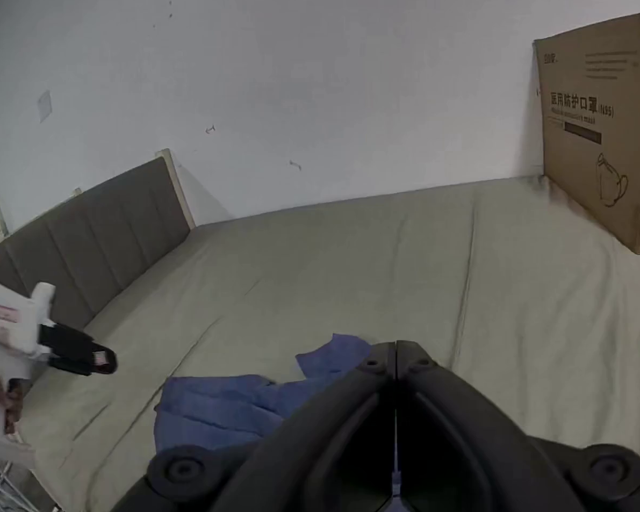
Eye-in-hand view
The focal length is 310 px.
Which one is closer up, the spot at pixel (555, 275) or the spot at pixel (196, 233)?
The spot at pixel (555, 275), by the look of it.
The spot at pixel (273, 416) is how far from the spot at pixel (142, 148)?
Roughly 1391 mm in a straight line.
I'd like to know the distance between the spot at pixel (507, 344) and the spot at pixel (196, 233).
My estimate is 1236 mm.
closest to cam between the spot at pixel (142, 148) and the spot at pixel (526, 351)?
Going with the spot at pixel (526, 351).
Is it more than 1000 mm from the camera to the spot at pixel (333, 327)? (yes/no)
no
What is the depth value of the spot at pixel (507, 344)?
About 370 mm from the camera.
Estimate the distance that separates the spot at pixel (555, 275) and the spot at pixel (526, 351).
approx 199 mm
